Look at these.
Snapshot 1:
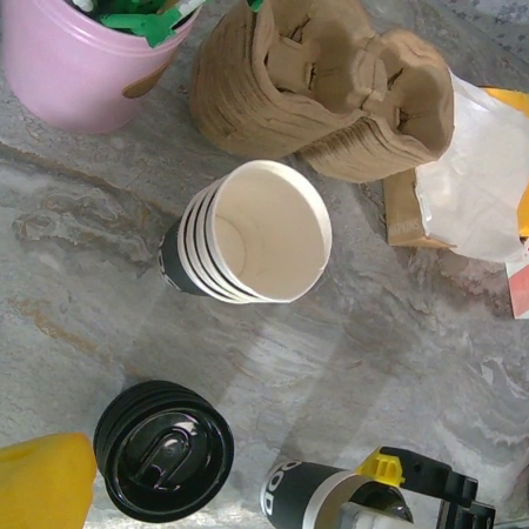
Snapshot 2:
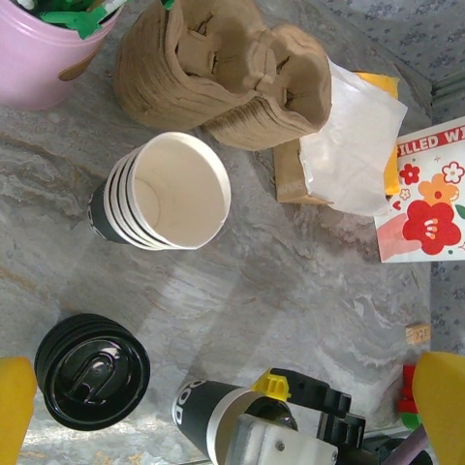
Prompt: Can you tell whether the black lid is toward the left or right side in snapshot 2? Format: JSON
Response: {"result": "left"}

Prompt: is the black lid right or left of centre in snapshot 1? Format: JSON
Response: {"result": "left"}

